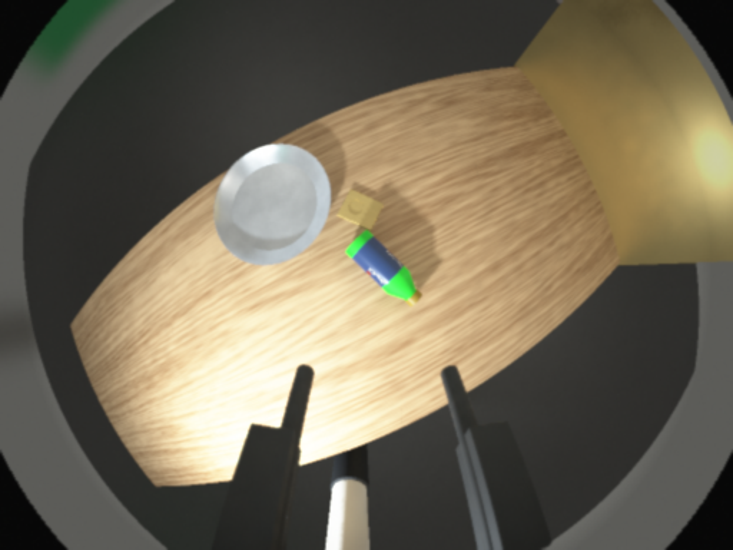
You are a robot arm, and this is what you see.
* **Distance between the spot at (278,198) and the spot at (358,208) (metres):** 0.154 m
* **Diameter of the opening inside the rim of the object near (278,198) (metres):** 0.228 m
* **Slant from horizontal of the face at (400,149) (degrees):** 0 deg
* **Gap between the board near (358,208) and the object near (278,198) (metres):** 0.024 m
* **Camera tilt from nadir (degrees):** 1 deg
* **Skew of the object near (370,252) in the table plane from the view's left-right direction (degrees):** 44 deg
